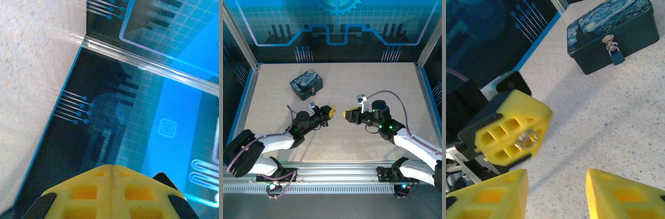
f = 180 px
Q: Let me know the depth of pixel <551, 130>. (in m) No need to be exact.
A: Around 0.40 meters.
Q: am i right that the key at <528, 138> is further from camera than pixel <535, 36>
A: No.
Q: Camera-wise, the tin at <608, 27> or the desk at <644, 118>, which is closer?
A: The desk.
Q: Give me the range from the camera to pixel <576, 140>. (in m) No need to be exact.
A: Around 0.34 meters.
Q: what depth is pixel <619, 94> at
(in m) No need to be exact.
A: Around 0.34 meters.
Q: What's the depth of the padlock at <615, 52> in this frame (m)? No need to be exact.
A: Around 0.37 meters.
Q: Can you tell how far pixel <472, 86> is from the camera (m)? No need to be exact.
A: Around 0.18 meters.
Q: Tell me the distance between the key at <528, 138> and the padlock at <615, 52>. (in m) No need to be exact.
A: Around 0.30 meters.
